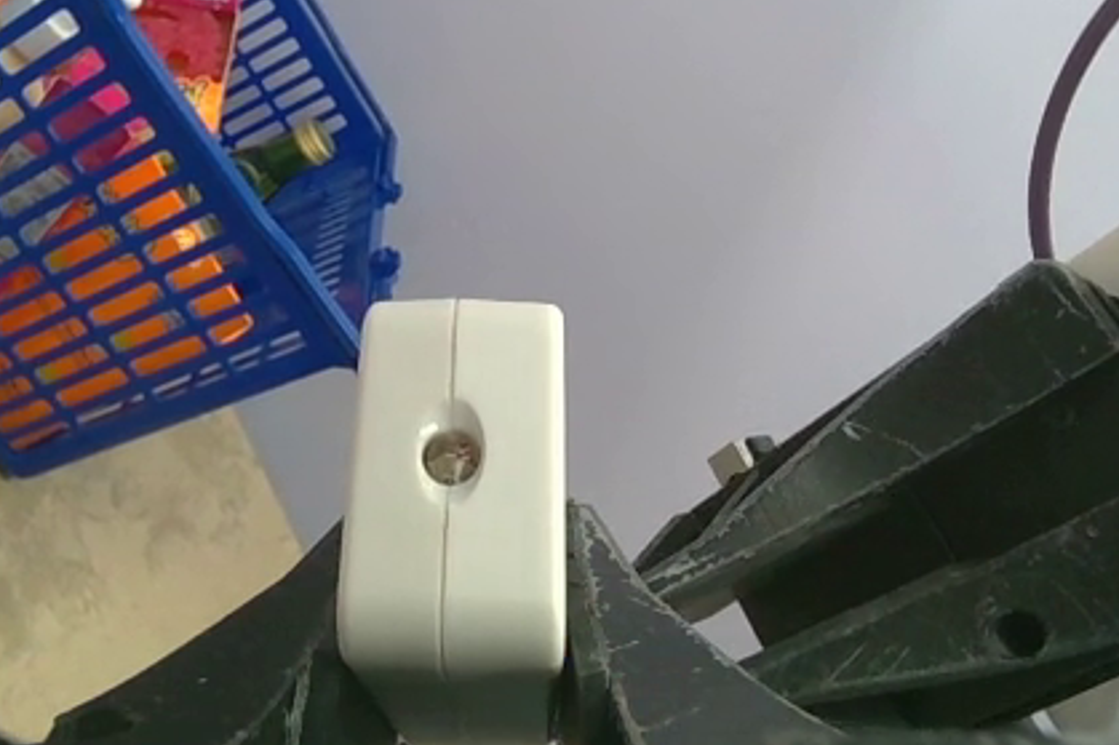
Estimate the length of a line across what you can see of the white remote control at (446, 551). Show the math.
Real size: about 2.0 cm
Edge pixels: (343, 551), (564, 551)
Apparent size = 564 - 343 = 221 px
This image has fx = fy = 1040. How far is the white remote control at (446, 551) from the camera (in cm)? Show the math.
Distance = focal length * real size / apparent size = 1040 * 2.0 / 221 = 9.4 cm
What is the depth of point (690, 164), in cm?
80.2
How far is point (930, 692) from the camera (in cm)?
17.8
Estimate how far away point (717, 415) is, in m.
0.80
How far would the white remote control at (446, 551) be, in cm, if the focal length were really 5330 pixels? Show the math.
Distance = focal length * real size / apparent size = 5330 * 2.0 / 221 = 48.2 cm
